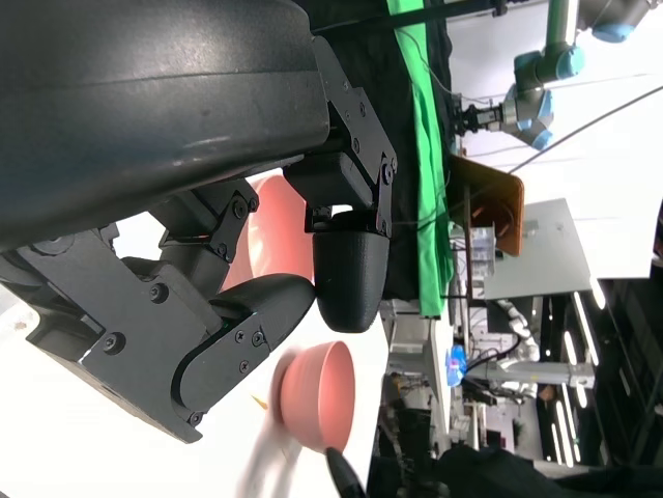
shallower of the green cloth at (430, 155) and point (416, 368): the green cloth at (430, 155)
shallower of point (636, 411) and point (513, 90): point (513, 90)
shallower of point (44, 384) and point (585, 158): point (44, 384)
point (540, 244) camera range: 5.2 feet
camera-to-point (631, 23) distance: 4.8 feet
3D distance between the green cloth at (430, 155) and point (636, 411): 13.7 feet
